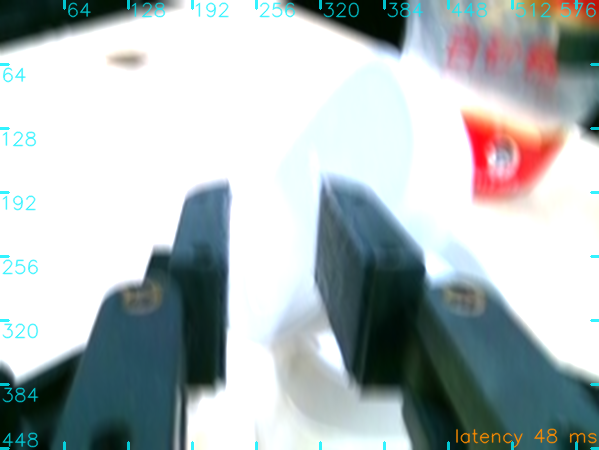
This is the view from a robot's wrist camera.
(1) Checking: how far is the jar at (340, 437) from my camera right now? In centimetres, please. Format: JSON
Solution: {"answer_cm": 16.9}
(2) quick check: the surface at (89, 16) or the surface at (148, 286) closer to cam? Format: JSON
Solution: {"answer": "surface at (148, 286)"}
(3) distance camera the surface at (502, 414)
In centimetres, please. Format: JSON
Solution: {"answer_cm": 5.6}
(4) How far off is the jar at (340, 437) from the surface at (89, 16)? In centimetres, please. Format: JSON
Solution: {"answer_cm": 120.0}
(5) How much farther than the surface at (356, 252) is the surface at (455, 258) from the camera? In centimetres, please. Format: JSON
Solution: {"answer_cm": 11.0}
